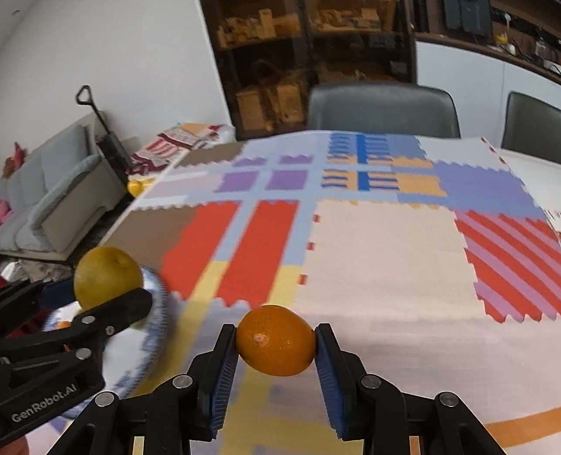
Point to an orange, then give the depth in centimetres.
[275, 340], 9.8cm

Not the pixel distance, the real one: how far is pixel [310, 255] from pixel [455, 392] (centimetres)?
around 20.3cm

